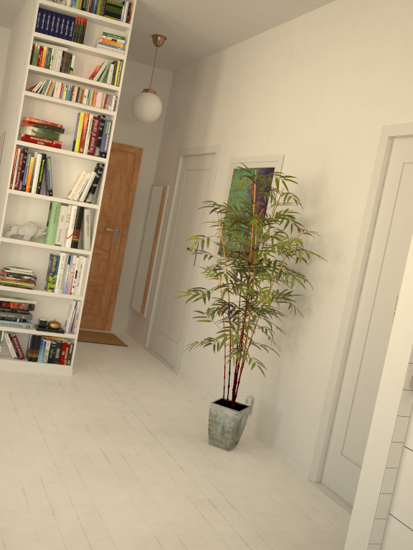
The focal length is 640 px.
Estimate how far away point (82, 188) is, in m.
4.82
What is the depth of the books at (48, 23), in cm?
465.4
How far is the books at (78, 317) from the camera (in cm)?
500.0
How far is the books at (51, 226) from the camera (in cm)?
485.7
